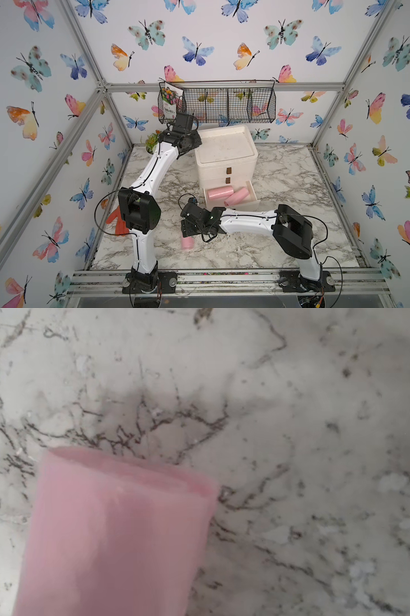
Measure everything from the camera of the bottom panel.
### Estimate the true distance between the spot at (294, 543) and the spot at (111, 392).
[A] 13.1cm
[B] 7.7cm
B

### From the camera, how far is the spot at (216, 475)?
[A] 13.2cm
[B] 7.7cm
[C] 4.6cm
A

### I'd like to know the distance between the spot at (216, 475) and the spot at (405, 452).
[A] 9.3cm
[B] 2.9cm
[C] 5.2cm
C

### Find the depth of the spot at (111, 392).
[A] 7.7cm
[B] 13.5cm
B

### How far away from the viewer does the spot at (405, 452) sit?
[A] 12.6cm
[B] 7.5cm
A

